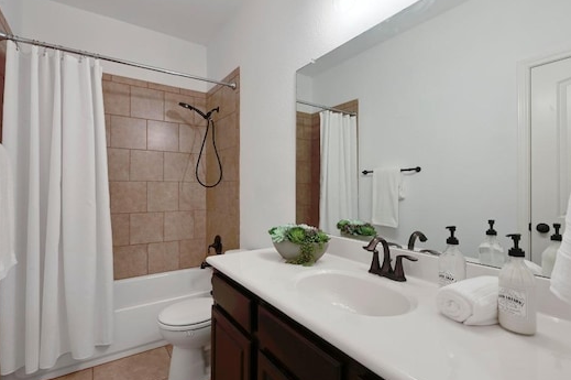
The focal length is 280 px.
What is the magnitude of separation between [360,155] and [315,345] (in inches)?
34.5

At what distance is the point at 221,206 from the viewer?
2.46 meters

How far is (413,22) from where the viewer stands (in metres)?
1.10

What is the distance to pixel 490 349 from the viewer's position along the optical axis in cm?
60

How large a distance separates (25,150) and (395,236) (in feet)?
7.11

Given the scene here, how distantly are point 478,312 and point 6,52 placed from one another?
2.54 m

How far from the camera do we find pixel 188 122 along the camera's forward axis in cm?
266

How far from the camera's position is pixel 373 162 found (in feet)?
4.21

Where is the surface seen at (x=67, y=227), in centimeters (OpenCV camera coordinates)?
(-138, 24, 174)

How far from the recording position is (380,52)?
1.22 metres

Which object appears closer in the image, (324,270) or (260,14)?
(324,270)

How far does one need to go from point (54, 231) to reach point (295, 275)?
156cm

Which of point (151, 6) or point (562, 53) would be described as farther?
point (151, 6)

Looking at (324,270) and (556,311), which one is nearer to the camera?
(556,311)

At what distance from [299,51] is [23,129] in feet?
5.72

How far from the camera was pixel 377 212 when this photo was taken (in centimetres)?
127

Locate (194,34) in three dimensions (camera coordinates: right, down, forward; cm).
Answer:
(-84, -142, 252)

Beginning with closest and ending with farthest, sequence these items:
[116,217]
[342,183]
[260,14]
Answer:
[342,183]
[260,14]
[116,217]

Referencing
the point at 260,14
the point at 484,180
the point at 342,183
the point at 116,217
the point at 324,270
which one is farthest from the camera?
the point at 116,217

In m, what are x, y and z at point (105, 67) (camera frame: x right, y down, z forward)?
(-1.48, -1.00, 2.26)

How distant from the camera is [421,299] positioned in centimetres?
87

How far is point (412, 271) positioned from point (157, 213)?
7.02 feet

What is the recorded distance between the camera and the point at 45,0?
6.58 feet
